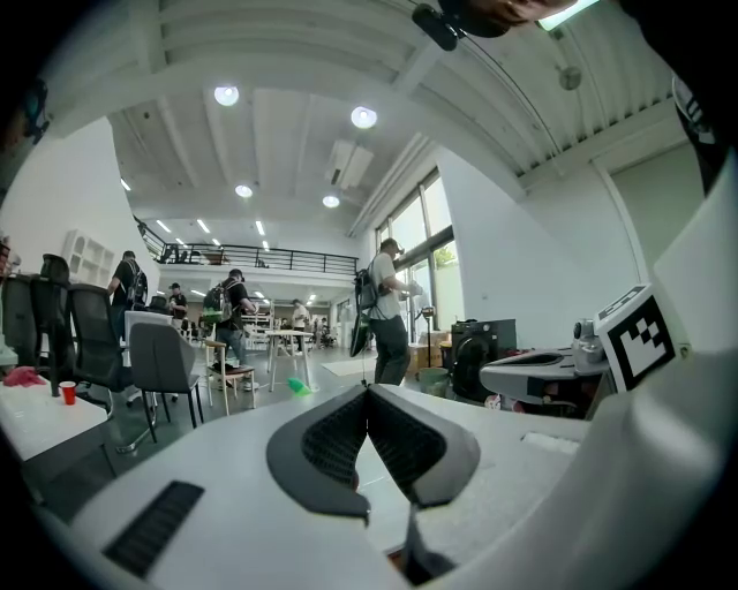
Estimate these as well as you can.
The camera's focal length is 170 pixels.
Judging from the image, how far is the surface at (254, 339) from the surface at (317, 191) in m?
~5.65 meters
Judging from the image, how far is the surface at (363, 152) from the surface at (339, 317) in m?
~5.70 meters
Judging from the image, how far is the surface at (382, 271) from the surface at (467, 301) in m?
~1.71 meters
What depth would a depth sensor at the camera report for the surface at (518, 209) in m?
~1.72 meters
